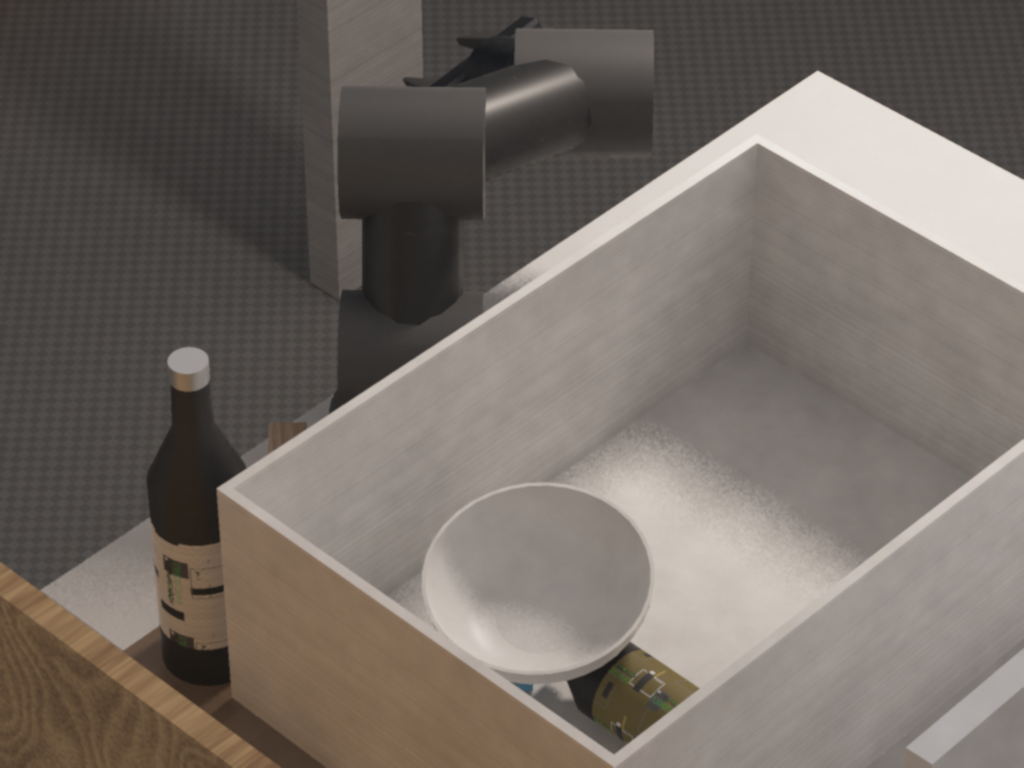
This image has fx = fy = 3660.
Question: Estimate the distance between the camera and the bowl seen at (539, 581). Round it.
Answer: around 9 feet

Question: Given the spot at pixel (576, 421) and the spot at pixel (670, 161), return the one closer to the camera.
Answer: the spot at pixel (576, 421)

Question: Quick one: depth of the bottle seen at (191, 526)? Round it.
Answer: around 9 feet

